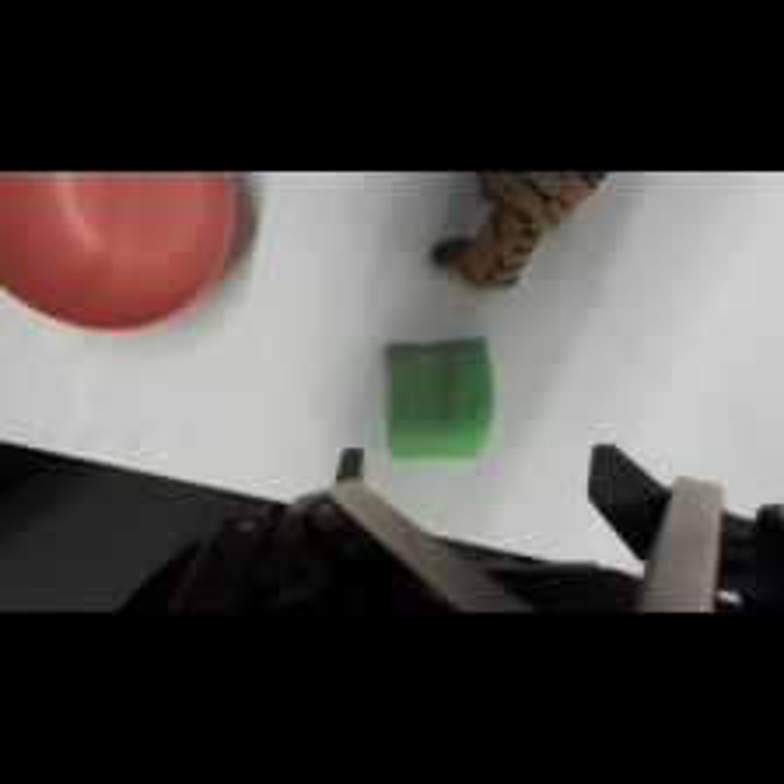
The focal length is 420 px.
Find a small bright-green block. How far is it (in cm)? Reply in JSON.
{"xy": [439, 397], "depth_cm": 31.1}
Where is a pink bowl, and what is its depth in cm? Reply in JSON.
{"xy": [82, 250], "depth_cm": 29.8}
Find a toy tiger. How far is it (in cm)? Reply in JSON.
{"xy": [526, 204], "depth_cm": 24.2}
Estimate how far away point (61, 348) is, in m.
0.334
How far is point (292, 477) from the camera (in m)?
0.379
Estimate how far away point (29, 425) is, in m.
0.358
